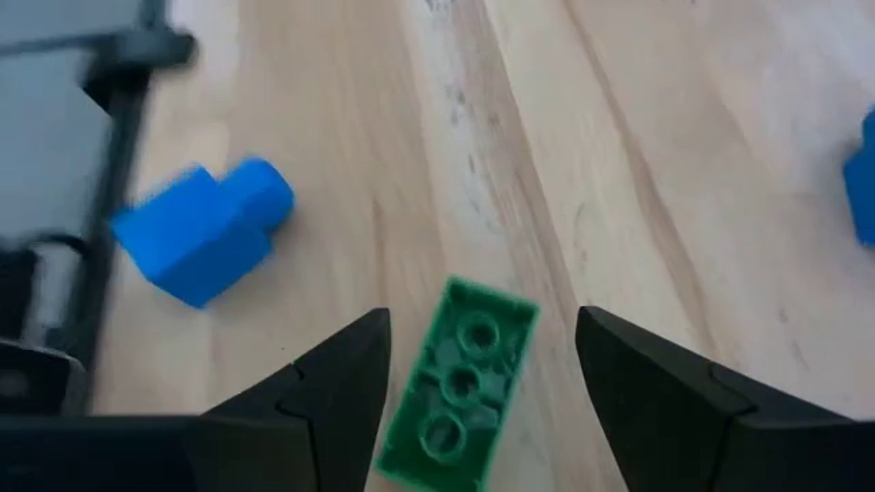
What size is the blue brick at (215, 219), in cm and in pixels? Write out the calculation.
Actual size ≈ 5.8 cm
Endpoints: (144, 273), (278, 173)
Size in pixels = √((278 − 144)² + (273 − 173)²) = 167 px
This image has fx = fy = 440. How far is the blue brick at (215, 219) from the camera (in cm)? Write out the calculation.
Distance from the camera = focal length × actual size ÷ size in pixels = 440 × 5.8 ÷ 167 = 15.3 cm
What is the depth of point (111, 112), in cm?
22.6
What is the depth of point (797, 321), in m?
0.158
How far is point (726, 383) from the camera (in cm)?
6.5
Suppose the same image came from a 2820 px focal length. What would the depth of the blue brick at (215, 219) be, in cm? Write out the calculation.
Distance from the camera = focal length × actual size ÷ size in pixels = 2820 × 5.8 ÷ 167 = 97.9 cm
